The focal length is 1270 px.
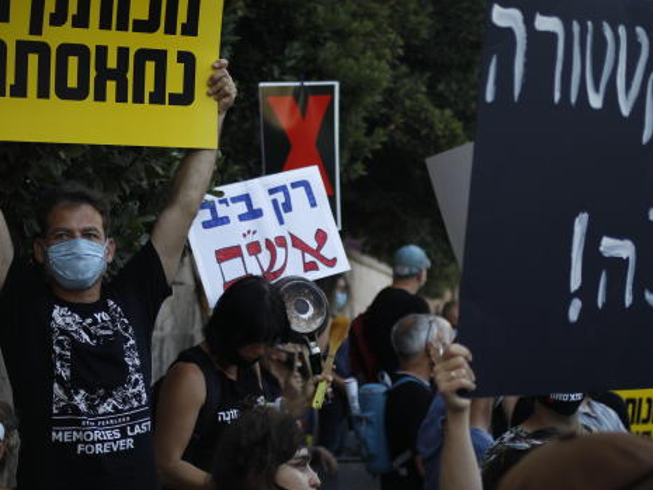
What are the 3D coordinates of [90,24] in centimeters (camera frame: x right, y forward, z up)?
(-74, 407, 69)

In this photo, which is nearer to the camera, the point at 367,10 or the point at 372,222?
the point at 367,10

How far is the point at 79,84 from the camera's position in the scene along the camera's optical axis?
159 inches

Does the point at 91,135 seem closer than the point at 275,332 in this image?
Yes

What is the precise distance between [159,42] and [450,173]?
61.7 inches

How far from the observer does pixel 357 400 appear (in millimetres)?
7196

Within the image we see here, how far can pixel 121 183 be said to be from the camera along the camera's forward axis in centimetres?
513

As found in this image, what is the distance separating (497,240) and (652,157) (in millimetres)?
547

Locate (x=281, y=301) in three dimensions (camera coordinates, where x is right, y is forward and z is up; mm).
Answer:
(-171, 4841, -214)

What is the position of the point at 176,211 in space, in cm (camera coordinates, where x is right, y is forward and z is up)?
(-51, 435, 11)

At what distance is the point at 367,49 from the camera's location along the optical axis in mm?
12419

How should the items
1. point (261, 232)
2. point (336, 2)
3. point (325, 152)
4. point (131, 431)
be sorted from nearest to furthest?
point (131, 431)
point (261, 232)
point (325, 152)
point (336, 2)

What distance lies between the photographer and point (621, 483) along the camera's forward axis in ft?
6.56

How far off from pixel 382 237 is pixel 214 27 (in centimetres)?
1499

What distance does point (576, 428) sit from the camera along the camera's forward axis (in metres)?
4.29

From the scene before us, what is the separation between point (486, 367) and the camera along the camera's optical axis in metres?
2.80

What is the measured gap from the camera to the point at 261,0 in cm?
1111

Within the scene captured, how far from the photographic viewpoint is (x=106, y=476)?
385 centimetres

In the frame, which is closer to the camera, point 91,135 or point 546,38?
point 546,38

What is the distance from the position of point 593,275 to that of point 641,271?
16 centimetres

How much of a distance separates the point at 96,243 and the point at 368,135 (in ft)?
40.2

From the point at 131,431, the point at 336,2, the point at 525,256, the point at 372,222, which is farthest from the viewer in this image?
the point at 372,222

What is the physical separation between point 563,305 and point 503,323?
0.20 meters
